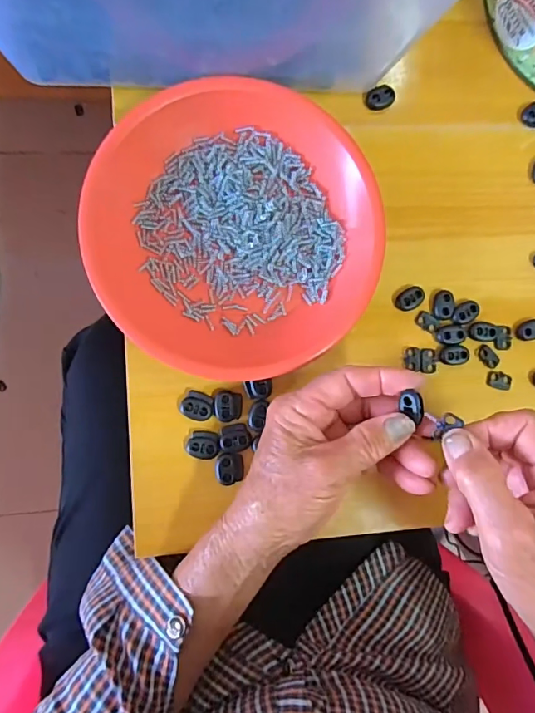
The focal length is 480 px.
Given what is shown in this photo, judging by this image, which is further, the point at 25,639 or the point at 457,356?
the point at 25,639

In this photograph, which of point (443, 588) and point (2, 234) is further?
point (2, 234)

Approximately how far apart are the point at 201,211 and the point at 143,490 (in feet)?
0.641

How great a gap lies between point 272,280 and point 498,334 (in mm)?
177

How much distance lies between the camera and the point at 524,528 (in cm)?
23.7

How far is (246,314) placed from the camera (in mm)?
335

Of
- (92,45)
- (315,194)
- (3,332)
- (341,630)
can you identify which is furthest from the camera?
(3,332)

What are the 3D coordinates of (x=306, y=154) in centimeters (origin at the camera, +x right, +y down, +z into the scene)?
(2.7, -14.3, 33.6)

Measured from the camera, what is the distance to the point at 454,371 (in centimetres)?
35.5

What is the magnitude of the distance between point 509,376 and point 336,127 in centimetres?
22.1

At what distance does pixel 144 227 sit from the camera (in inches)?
12.83

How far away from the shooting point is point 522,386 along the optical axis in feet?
1.194

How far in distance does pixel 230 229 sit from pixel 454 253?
16.9 centimetres

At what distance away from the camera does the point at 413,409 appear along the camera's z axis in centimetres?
28.1

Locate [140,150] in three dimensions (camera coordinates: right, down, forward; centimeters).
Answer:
(-8.3, -13.5, 31.3)

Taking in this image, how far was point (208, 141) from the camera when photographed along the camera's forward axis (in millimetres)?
330

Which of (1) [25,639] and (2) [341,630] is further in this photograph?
(1) [25,639]

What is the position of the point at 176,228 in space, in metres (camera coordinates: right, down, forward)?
(-0.063, -0.088, 0.327)

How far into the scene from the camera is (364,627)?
382 mm

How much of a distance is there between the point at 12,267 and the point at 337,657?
737 millimetres

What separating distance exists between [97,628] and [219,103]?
0.349 m

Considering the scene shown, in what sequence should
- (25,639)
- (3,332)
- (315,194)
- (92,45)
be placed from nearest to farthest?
(92,45)
(315,194)
(25,639)
(3,332)

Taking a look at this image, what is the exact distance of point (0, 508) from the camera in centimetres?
77.2
